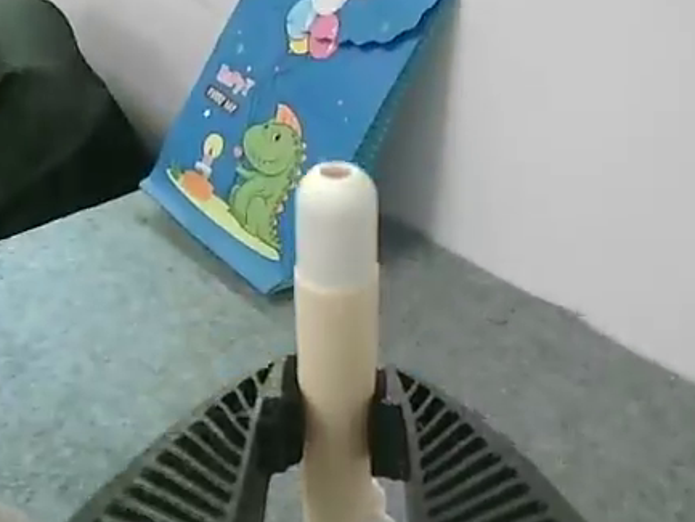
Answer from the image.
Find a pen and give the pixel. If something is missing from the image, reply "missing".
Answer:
336,289
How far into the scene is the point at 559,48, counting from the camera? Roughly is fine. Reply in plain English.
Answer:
It's roughly 46 centimeters from the lens.
